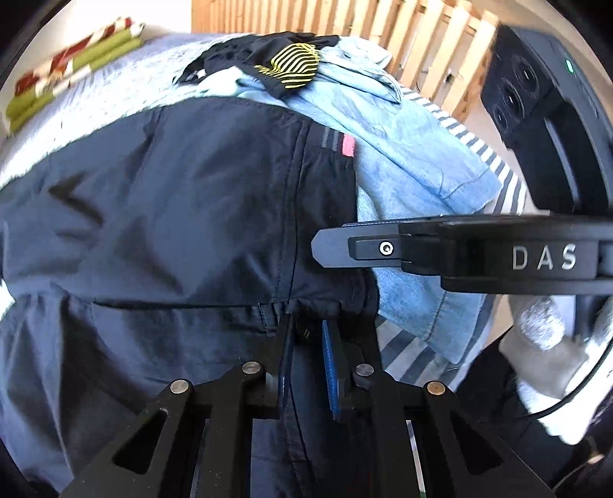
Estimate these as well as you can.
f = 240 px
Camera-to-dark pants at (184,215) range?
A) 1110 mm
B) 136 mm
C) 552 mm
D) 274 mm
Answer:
B) 136 mm
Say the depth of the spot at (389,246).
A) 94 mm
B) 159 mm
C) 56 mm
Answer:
A) 94 mm
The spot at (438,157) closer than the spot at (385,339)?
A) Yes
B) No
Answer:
B) No
